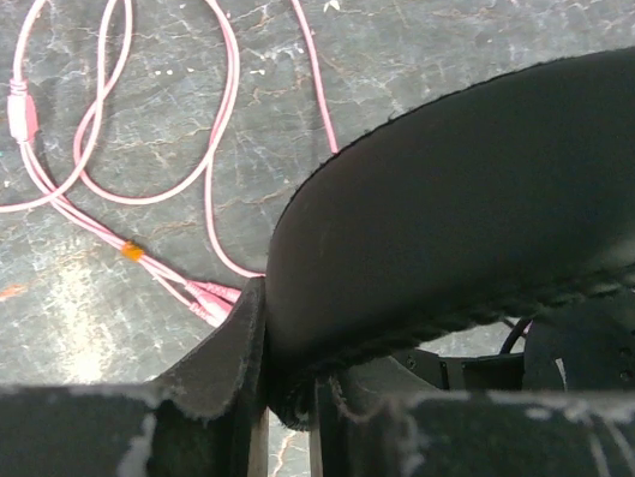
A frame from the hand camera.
Q: Guess how far the spot at 185,115 is from the lens.
(A) 102.6 cm
(B) 58.5 cm
(C) 33.3 cm
(D) 180.3 cm
A: (C)
Q: Tell me how far into the scene the spot at 582,356 sits, measured from the camera.
(A) 30.9 cm
(B) 17.6 cm
(C) 5.7 cm
(D) 10.0 cm
A: (B)
Q: Estimate how far from the lens the spot at 576,325 is.
(A) 30.0 cm
(B) 6.7 cm
(C) 11.0 cm
(D) 18.2 cm
A: (D)
